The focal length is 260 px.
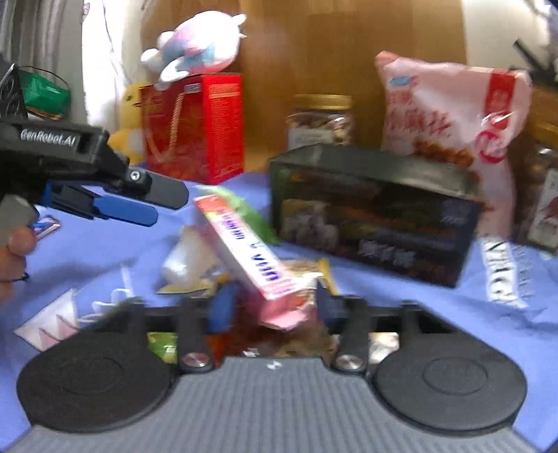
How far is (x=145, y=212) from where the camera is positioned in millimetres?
208

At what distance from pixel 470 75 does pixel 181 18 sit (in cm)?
60.6

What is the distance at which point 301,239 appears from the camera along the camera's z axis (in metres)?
0.258

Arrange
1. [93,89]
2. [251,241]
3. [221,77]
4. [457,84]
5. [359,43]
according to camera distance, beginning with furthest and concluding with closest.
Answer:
1. [93,89]
2. [221,77]
3. [359,43]
4. [457,84]
5. [251,241]

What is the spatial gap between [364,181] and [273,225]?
10.9 centimetres

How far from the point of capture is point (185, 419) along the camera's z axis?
0.037m

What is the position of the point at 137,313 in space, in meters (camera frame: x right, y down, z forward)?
(-0.046, 0.031, 0.076)

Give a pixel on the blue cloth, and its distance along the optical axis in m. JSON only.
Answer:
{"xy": [105, 244], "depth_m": 0.268}

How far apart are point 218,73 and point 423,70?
0.321m

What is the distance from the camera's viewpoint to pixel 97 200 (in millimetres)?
183

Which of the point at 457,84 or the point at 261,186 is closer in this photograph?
the point at 457,84

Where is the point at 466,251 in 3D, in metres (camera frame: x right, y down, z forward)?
(0.162, 0.024, 0.171)

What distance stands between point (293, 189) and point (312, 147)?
99 millimetres

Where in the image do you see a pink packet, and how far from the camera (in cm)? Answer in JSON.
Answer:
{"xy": [244, 251], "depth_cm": 14.4}

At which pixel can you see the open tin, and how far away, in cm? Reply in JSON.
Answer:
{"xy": [370, 213], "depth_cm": 20.9}

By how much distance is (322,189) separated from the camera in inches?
8.88

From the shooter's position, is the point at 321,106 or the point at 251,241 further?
the point at 321,106

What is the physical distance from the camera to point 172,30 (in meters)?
0.474

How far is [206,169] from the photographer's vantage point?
43.4 cm

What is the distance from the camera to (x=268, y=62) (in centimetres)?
42.1
